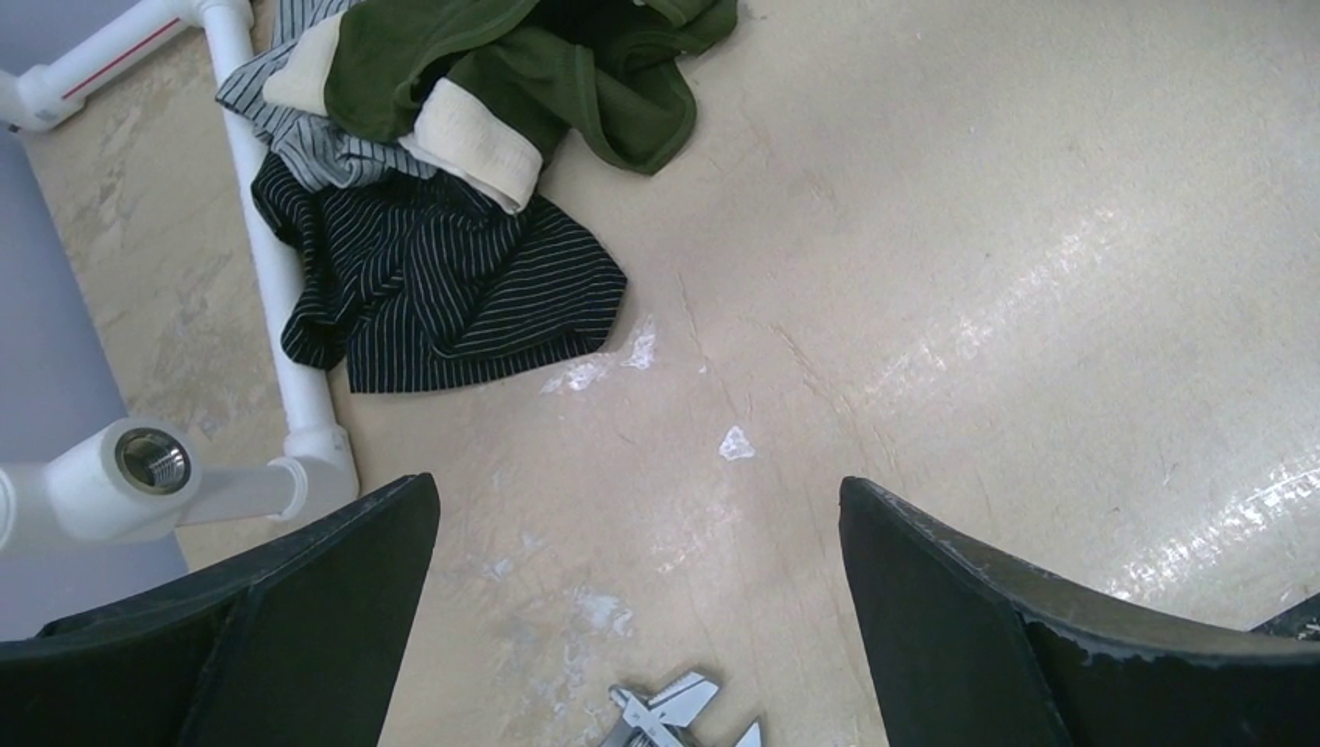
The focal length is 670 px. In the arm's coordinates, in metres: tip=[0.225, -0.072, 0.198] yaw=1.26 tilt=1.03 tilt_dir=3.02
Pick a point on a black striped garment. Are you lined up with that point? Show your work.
Black striped garment: pixel (459, 294)
Going straight down, the gripper lands at: (768, 487)
Error right in the image: about -0.160 m
Error up in the image: about 0.102 m
Image right, in the arm's axes = (cos(yaw), sin(yaw)) = (cos(1.26), sin(1.26)) = (0.306, 0.952)
Image up, in the arm's axes = (-sin(yaw), cos(yaw)) = (-0.952, 0.306)
Move = error right * image right + error up * image up = -0.160 * (0.306, 0.952) + 0.102 * (-0.952, 0.306) = (-0.146, -0.121) m
Target = tip + move = (0.225, -0.072) + (-0.146, -0.121) = (0.079, -0.193) m
Distance to move = sqrt((-0.146)^2 + (-0.121)^2) = 0.190 m
Lined up (within 0.02 m)? 0.190 >= 0.02, so no
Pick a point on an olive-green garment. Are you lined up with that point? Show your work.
Olive-green garment: pixel (565, 66)
Going straight down, the gripper lands at: (768, 487)
Error right in the image: about -0.084 m
Error up in the image: about 0.201 m
Image right, in the arm's axes = (cos(yaw), sin(yaw)) = (cos(1.26), sin(1.26)) = (0.306, 0.952)
Image up, in the arm's axes = (-sin(yaw), cos(yaw)) = (-0.952, 0.306)
Move = error right * image right + error up * image up = -0.084 * (0.306, 0.952) + 0.201 * (-0.952, 0.306) = (-0.217, -0.018) m
Target = tip + move = (0.225, -0.072) + (-0.217, -0.018) = (0.008, -0.090) m
Distance to move = sqrt((-0.217)^2 + (-0.018)^2) = 0.218 m
Lined up (within 0.02 m)? 0.218 >= 0.02, so no
